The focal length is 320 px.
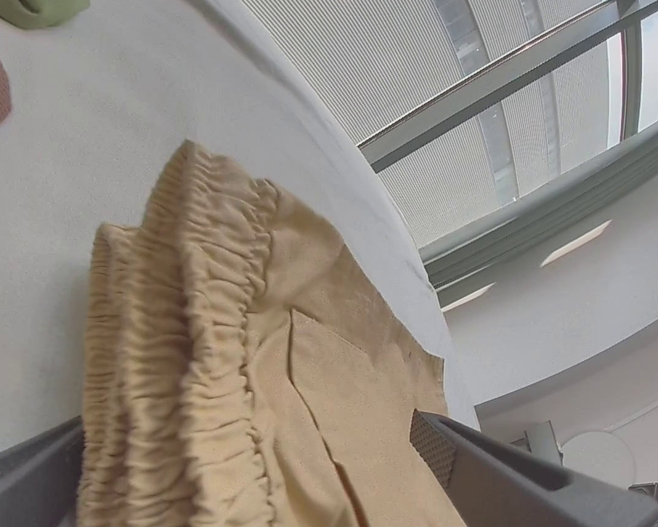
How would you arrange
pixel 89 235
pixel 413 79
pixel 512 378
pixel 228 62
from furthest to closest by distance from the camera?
pixel 512 378, pixel 413 79, pixel 228 62, pixel 89 235

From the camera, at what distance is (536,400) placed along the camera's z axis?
6.817 ft

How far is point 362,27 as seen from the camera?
3.402ft

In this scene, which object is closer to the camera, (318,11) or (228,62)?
(228,62)

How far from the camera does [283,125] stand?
0.372 m

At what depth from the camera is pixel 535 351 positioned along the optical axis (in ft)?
5.814

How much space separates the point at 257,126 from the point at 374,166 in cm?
119.9

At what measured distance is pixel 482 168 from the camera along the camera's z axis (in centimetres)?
155.6

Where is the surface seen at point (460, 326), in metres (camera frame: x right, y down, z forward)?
(0.866, 0.402, 2.058)

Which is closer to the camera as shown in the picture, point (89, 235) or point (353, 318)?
point (89, 235)

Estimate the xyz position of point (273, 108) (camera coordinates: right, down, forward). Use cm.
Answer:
(-6.2, -19.3, 36.9)

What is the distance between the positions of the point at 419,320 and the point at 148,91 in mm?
558

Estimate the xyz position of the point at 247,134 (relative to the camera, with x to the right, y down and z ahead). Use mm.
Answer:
(-67, -112, 257)

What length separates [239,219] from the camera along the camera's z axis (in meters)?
0.080

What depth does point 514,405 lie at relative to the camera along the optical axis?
2.048 m

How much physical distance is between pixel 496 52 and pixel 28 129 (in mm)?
1675

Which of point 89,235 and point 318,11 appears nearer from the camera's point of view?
point 89,235

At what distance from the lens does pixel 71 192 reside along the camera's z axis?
8.9cm

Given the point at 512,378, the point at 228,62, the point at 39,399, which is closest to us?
the point at 39,399

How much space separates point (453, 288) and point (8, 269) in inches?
88.15

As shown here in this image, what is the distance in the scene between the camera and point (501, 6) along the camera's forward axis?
41.17 inches

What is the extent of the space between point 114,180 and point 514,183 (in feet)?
6.422

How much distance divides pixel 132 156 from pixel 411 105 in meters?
1.469
